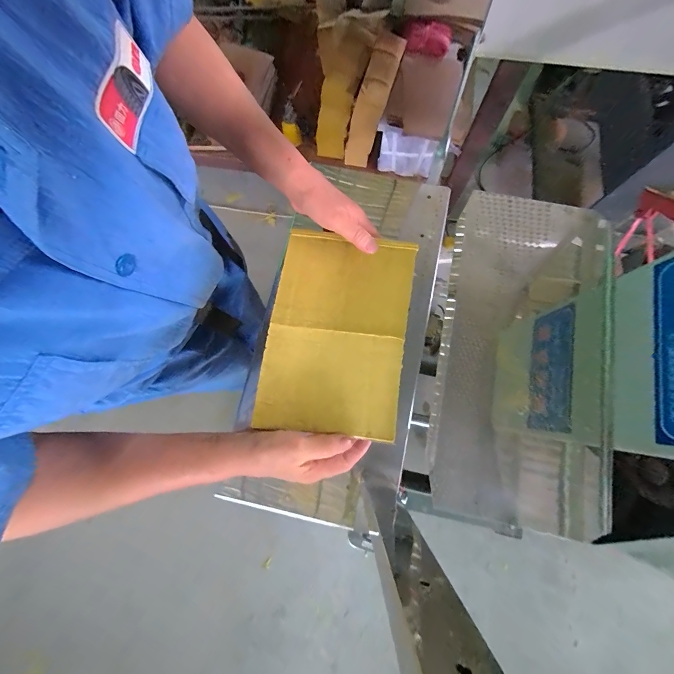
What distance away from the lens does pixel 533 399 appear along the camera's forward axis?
621 mm

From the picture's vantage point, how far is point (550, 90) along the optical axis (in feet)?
4.032

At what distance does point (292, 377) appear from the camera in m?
0.352

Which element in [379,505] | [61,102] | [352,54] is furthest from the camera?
[352,54]

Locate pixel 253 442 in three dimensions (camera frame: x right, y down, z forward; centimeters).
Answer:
(-8.9, 11.2, 32.4)

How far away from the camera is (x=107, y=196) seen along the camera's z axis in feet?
0.623

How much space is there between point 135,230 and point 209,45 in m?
0.244

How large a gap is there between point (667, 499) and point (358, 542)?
0.451 metres

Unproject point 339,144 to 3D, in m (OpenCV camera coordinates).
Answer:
(0.008, -0.617, 0.977)

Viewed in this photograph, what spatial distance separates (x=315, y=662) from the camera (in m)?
0.989

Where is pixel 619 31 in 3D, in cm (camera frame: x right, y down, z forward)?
(44.2, -47.8, 47.9)

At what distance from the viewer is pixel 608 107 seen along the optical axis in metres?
1.129

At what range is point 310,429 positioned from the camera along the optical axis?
13.47 inches

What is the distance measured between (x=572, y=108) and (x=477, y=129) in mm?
801

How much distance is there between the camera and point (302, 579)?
109.9cm

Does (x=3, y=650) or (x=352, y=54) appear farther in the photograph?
(x=3, y=650)

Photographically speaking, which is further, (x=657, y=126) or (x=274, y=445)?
(x=657, y=126)

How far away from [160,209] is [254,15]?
143.8cm

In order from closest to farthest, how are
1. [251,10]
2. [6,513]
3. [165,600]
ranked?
[6,513], [251,10], [165,600]

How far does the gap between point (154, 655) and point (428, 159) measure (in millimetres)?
2044

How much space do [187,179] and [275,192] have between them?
118.7 cm

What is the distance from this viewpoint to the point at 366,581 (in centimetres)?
99.3

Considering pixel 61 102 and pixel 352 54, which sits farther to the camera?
pixel 352 54
